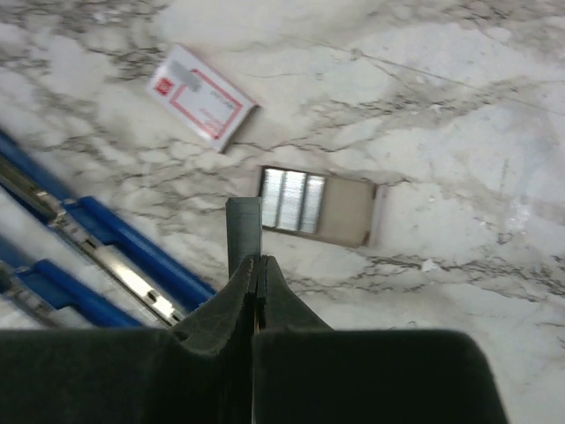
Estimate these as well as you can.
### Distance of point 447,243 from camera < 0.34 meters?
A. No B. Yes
B.

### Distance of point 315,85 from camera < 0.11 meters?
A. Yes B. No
B.

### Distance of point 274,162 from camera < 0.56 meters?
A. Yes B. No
A.

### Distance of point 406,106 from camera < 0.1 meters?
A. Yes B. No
B.

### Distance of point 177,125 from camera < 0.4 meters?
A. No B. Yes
B.

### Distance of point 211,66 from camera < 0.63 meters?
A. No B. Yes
B.

